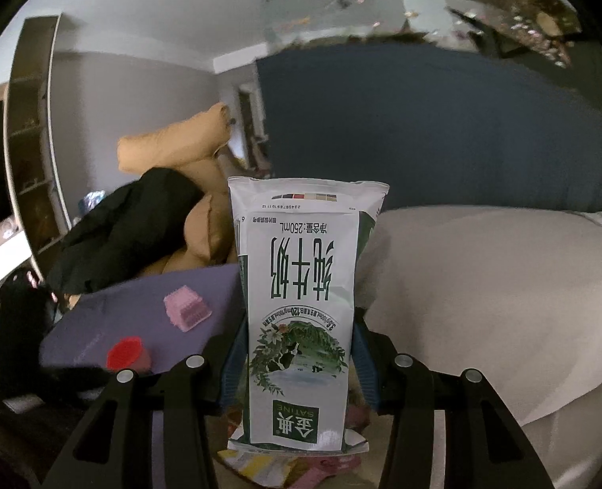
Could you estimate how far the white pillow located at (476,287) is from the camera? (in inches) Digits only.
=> 5.6
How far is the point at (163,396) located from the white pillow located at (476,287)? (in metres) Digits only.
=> 0.192
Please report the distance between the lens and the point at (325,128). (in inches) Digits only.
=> 12.8
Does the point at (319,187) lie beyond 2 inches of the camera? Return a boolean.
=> true
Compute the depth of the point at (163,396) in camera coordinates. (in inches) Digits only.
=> 2.4
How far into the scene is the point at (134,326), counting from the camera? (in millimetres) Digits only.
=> 359
